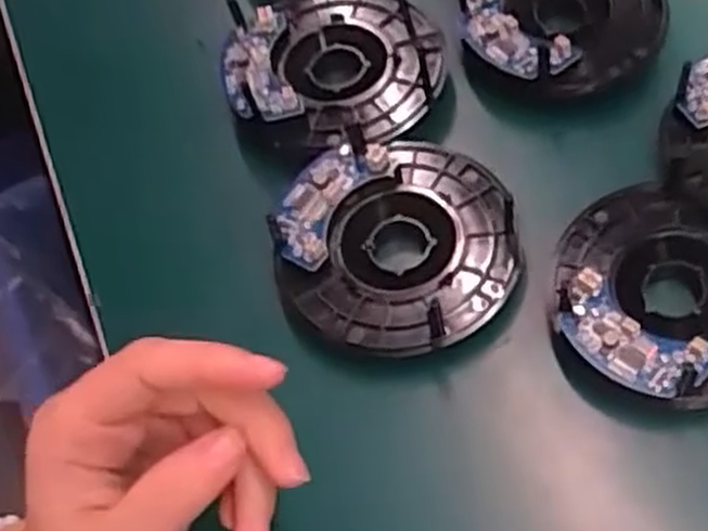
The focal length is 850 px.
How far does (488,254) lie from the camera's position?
0.354 metres

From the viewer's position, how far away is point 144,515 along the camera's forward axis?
250mm

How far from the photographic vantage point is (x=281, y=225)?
1.204 feet

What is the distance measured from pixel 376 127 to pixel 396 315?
95mm

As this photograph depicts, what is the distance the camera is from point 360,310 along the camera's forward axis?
1.155 ft

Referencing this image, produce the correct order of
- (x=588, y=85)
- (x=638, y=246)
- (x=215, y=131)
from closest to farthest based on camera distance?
(x=638, y=246) < (x=588, y=85) < (x=215, y=131)

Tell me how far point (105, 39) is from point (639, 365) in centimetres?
48.0

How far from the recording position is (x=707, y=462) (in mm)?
298

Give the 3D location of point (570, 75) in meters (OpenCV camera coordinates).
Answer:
(0.102, -0.088, 0.392)

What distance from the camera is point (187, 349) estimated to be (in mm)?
244

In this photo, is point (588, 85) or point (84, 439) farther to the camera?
point (588, 85)

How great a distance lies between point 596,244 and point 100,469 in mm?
205

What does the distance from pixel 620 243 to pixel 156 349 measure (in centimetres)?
19.4

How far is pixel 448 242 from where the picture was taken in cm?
36.1

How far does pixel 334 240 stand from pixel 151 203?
412 mm

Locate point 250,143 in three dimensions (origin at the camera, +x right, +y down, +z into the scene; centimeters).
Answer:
(-4.3, -5.4, 40.9)

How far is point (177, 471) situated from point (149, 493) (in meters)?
0.010

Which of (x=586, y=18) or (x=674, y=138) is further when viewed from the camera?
(x=586, y=18)

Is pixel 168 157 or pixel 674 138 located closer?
pixel 674 138

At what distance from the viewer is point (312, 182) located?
37.1 cm

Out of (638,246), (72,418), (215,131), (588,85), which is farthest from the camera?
(215,131)

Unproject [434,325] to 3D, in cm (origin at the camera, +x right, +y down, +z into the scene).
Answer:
(3.3, 2.4, 33.5)

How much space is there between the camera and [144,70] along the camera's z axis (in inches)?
25.93
